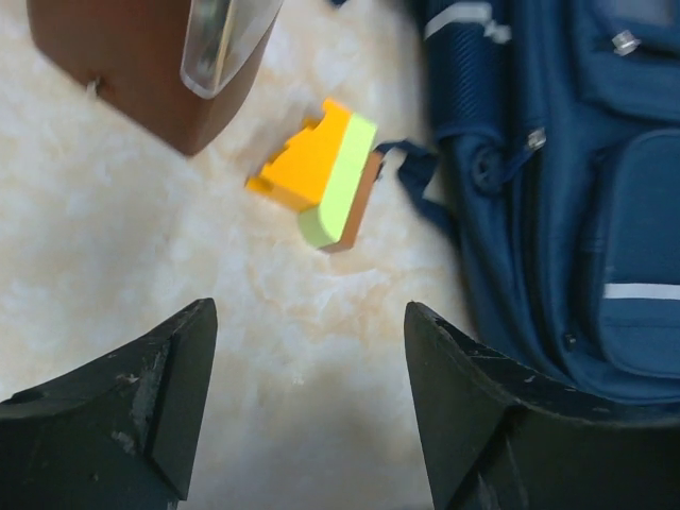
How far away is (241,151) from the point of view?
10.94 inches

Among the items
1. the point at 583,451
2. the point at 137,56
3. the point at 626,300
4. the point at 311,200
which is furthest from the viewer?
the point at 626,300

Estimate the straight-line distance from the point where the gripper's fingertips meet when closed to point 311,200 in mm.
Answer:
124

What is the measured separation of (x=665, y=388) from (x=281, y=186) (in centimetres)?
30.2

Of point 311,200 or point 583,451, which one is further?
point 311,200

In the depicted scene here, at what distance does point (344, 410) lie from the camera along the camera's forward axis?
0.293 meters

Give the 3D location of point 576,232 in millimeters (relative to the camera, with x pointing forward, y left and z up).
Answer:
(294, -146, 14)

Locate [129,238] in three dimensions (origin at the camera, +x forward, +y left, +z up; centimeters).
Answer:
(24.2, 11.5, 0.9)

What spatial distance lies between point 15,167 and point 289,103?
0.530ft

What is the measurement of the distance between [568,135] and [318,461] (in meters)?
0.253

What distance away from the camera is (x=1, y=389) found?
208mm

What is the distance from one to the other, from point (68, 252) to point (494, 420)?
22.7cm

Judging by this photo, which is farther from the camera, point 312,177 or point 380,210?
point 380,210

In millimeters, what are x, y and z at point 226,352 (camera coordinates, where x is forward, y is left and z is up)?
(262, 66, -56)

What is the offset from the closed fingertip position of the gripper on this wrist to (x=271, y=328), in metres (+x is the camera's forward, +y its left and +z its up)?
(0.127, 0.031, -0.025)

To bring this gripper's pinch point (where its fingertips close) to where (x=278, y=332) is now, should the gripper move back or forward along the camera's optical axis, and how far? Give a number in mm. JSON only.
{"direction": "forward", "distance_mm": 129}

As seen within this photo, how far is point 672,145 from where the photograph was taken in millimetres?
300

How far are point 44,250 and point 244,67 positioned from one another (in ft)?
0.454

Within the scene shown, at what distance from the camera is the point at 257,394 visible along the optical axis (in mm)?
267

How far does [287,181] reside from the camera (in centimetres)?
25.6

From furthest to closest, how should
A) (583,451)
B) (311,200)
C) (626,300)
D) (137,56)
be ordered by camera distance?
(626,300) → (311,200) → (137,56) → (583,451)

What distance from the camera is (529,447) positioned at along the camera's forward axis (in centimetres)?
6.4

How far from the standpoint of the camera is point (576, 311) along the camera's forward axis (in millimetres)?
296

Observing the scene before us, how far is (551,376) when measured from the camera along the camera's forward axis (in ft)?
1.011

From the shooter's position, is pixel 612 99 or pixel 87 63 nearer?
pixel 87 63

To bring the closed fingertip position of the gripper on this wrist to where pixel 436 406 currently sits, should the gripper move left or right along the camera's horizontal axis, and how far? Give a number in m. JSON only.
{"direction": "right", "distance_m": 0.033}

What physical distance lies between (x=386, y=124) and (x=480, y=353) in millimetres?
254
